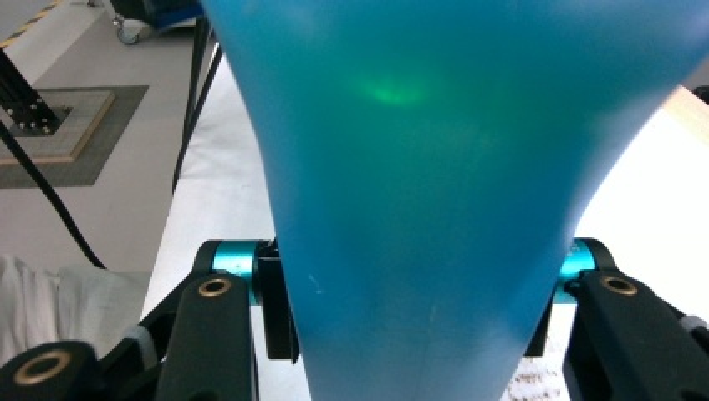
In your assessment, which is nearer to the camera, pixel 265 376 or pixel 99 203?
pixel 265 376

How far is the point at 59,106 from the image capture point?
58.10 inches

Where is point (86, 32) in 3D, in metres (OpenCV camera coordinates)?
(-1.471, -0.921, 1.980)

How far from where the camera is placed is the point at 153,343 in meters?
0.069

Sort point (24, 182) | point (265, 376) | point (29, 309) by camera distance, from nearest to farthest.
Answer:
point (265, 376)
point (29, 309)
point (24, 182)

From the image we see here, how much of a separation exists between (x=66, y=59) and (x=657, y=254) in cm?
235.9

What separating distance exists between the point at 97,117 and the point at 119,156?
0.895ft

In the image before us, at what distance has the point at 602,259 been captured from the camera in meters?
0.081

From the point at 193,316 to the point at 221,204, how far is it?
0.257 meters

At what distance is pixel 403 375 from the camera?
7.3 centimetres

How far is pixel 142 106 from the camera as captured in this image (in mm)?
1525

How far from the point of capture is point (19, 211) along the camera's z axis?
45.96 inches

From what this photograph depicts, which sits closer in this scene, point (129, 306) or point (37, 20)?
point (129, 306)

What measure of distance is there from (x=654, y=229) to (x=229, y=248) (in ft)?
1.109

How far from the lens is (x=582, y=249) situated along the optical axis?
83 mm

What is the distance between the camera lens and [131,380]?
6.1 cm

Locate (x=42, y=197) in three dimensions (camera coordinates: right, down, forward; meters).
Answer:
(-1.040, -0.007, 1.204)

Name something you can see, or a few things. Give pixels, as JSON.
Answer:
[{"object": "bottle", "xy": [435, 192]}]
